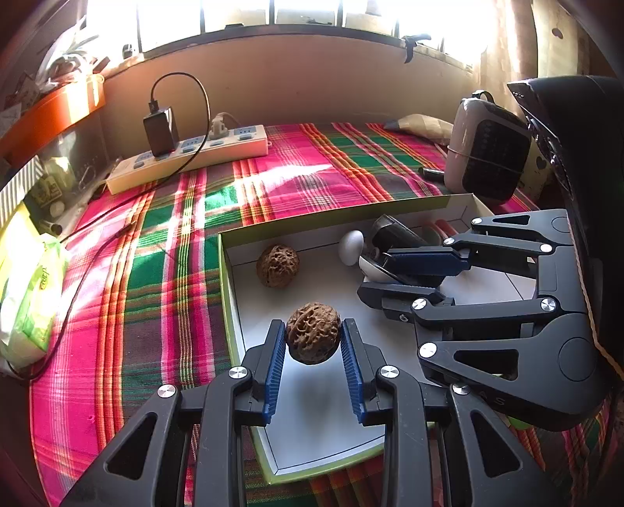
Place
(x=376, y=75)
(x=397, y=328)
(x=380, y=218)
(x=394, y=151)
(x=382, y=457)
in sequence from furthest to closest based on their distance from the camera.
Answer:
(x=376, y=75)
(x=394, y=151)
(x=380, y=218)
(x=397, y=328)
(x=382, y=457)

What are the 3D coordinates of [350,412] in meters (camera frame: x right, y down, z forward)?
(0.021, 0.081, 0.113)

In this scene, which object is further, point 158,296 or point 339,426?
point 158,296

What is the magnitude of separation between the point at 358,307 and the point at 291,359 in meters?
0.056

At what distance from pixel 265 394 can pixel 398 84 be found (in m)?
0.613

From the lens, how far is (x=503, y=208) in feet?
0.848

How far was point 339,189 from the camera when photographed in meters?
0.246

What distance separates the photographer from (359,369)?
0.079 metres

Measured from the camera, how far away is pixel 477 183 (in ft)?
0.747

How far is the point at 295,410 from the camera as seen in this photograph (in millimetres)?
113

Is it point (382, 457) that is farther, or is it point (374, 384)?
point (382, 457)

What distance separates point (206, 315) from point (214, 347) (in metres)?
0.024

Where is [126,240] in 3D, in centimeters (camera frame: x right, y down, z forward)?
(-19.1, -2.5, 19.3)

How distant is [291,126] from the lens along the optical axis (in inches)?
15.33

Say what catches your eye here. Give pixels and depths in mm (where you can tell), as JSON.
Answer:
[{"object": "black charger", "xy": [161, 132], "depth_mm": 245}, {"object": "small heater", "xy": [487, 156], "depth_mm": 201}, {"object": "tissue pack", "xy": [27, 304]}, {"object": "brown walnut", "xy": [312, 332], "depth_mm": 106}]

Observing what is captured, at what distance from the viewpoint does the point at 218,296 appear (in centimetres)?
15.9

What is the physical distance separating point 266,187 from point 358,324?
6.88 inches

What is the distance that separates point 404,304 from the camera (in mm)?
117
